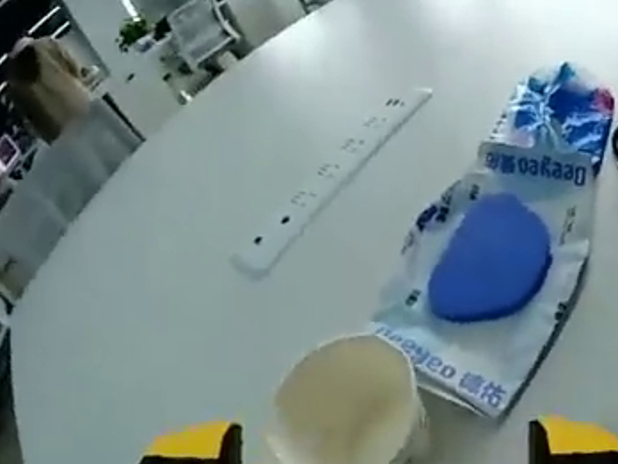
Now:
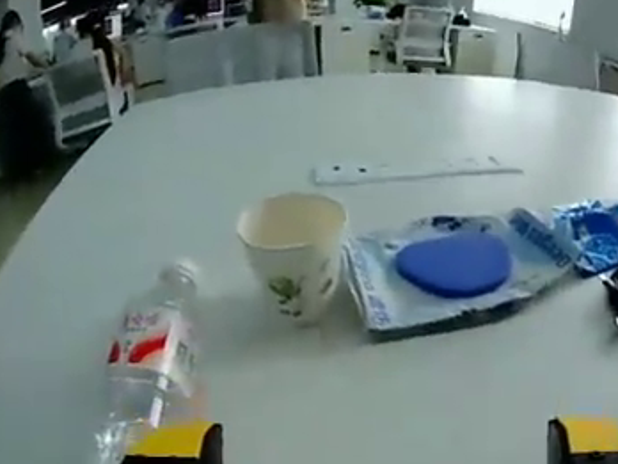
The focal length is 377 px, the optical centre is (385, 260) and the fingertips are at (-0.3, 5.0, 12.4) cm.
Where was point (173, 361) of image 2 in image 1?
out of view
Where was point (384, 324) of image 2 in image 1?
[502, 399]
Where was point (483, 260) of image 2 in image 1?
[514, 232]
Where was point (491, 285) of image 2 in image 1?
[546, 258]
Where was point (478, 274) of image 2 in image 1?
[527, 256]
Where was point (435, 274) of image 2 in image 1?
[490, 293]
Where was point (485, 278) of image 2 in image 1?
[537, 254]
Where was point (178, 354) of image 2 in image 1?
out of view
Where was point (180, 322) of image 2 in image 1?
out of view
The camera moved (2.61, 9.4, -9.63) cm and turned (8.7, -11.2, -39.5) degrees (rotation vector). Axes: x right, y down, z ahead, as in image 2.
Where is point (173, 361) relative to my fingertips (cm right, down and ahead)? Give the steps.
Same point in image 1: out of view, so can't triangulate
Estimated depth ≈ 19.0 cm
Right of the camera ≈ -12.5 cm
Down from the camera ≈ 5.9 cm
From the fingertips = (right, down, depth) - fingertips = (-12.5, 5.9, 19.0) - (-0.3, 5.0, 12.4) = (-12.2, 0.9, 6.6) cm
Would the fingertips close on that exact spot? no
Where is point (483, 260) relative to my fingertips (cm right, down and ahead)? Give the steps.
Same point in image 1: (514, 232)
Lens distortion: small
With the camera's turn undone = (514, 232) rotated by (-8.7, 11.2, 39.5) degrees = (567, 410)
Parallax in y = 410 - 260 = 150 px
Pixels from centre = 410 - 260 = 150 px
Depth = (focal length * move down - pixels from centre * move ahead) / parallax = (377 * 9.4 - 150 * (-9.63)) / 150 = (3543.8 - (-1444.5)) / 150 = 4988.3 / 150 = 33.3 cm
Right of the camera ≈ 8.8 cm
Down from the camera ≈ 0.0 cm
From the fingertips = (right, down, depth) - fingertips = (8.8, 0.0, 33.3) - (-0.3, 5.0, 12.4) = (9.1, -5.0, 20.9) cm
Would the fingertips close on that exact spot? no
